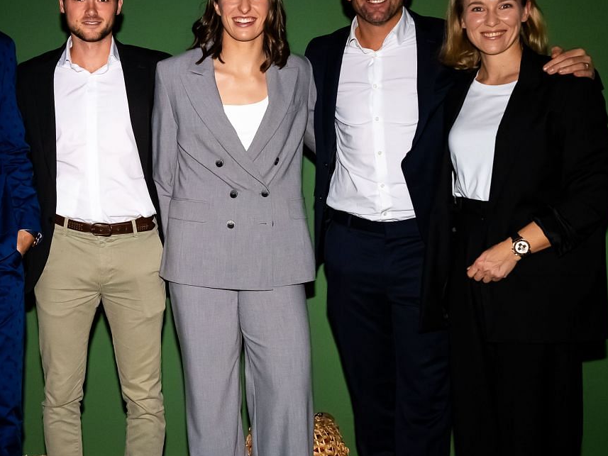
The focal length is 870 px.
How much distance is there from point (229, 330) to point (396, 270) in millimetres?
598

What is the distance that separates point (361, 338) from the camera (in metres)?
3.15

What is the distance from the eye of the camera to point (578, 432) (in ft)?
9.37

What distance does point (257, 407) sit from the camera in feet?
9.58

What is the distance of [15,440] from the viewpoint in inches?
118

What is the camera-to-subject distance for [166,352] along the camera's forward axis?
158 inches

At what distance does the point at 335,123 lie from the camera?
3190 millimetres

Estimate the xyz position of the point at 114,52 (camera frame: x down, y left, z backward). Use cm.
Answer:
(-66, 71, -323)

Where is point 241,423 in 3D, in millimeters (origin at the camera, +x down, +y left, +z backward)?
(719, 227, -3181)

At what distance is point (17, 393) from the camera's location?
2994 mm

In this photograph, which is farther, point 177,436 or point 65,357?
point 177,436

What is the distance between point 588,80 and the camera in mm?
2827

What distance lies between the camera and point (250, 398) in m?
2.97

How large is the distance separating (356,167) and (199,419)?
40.4 inches

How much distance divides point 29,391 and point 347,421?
1.53m

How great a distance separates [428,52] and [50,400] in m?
1.87

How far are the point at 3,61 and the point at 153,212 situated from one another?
2.51ft

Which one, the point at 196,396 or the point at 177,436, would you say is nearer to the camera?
the point at 196,396

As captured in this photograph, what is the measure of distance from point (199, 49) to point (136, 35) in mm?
1064

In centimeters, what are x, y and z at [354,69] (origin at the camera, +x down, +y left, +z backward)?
(-55, -17, -315)
